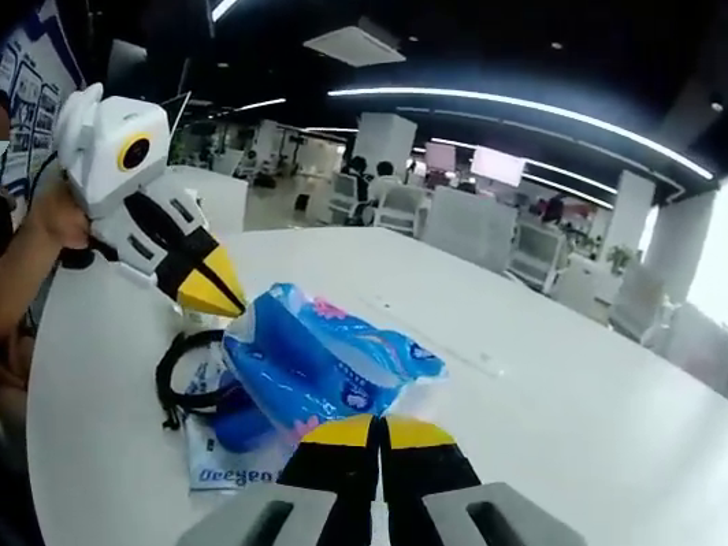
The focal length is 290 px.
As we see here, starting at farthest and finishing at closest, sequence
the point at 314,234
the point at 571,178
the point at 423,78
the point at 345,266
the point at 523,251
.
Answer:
the point at 571,178
the point at 423,78
the point at 523,251
the point at 314,234
the point at 345,266

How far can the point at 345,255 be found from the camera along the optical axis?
2.583 ft

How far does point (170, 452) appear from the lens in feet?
0.575

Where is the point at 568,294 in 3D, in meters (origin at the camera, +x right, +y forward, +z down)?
(1.932, 2.247, 0.184)

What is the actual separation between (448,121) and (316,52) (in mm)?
2786

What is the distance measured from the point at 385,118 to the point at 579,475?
559.7cm

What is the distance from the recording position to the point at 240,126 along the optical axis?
16.106 feet

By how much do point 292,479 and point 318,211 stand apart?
4.709 meters

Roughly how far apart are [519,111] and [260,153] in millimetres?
4564

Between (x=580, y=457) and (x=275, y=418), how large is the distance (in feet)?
1.196

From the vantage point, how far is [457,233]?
4.793 ft

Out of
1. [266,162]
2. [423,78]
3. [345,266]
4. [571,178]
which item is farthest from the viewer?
[266,162]

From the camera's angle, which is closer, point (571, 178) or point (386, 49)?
point (386, 49)

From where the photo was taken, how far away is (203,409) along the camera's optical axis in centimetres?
22.2

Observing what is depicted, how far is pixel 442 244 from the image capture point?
1.505 m

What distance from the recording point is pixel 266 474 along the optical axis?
17.8cm

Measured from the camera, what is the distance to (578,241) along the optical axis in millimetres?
4069

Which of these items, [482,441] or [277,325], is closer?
[277,325]

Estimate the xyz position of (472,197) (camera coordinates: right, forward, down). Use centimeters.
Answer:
(56.8, 141.7, -40.1)

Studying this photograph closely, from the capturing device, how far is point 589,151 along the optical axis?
3407mm

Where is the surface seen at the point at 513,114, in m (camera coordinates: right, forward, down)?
(2.337, 3.651, -2.556)

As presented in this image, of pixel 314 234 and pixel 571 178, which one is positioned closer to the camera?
pixel 314 234

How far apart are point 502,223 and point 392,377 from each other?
142.4 cm
